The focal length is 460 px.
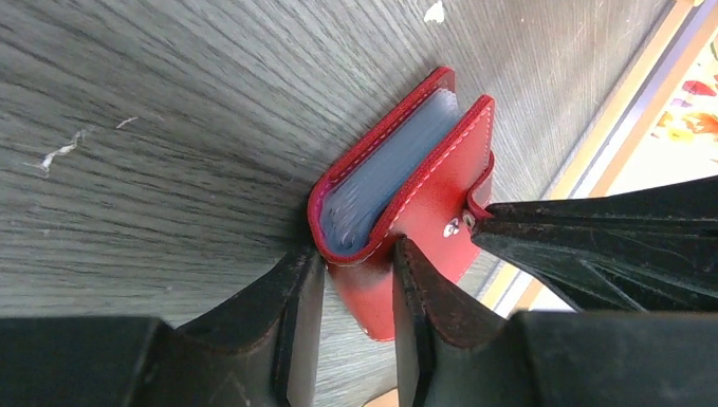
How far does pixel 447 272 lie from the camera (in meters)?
0.196

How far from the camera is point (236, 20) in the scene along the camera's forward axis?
0.086 m

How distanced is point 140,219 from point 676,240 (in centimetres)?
13.6

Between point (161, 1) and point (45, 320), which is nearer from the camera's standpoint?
point (45, 320)

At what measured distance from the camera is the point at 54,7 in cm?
6.4

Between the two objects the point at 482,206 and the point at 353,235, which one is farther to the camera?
the point at 482,206

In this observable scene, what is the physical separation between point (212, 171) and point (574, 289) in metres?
0.131

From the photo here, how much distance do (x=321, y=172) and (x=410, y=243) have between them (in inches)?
1.31

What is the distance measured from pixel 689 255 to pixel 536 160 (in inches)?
8.38

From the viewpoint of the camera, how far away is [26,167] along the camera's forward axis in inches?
2.85

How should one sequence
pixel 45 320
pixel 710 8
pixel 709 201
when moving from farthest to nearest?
pixel 710 8, pixel 709 201, pixel 45 320

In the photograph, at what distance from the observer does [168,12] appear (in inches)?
2.99

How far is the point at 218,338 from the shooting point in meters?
0.070

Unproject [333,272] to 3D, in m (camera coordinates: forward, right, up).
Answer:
(0.134, -0.007, -0.020)

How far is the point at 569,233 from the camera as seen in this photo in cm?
14.3

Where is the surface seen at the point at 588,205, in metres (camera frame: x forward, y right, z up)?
(0.144, 0.073, -0.001)

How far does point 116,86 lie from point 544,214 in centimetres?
12.8

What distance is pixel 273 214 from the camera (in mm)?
127

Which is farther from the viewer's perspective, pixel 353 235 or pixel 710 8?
pixel 710 8

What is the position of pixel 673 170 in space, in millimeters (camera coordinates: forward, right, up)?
(557, 388, 40)

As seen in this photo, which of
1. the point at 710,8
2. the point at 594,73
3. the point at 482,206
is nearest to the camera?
the point at 482,206

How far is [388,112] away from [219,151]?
61mm

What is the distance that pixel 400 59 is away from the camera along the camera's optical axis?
133mm
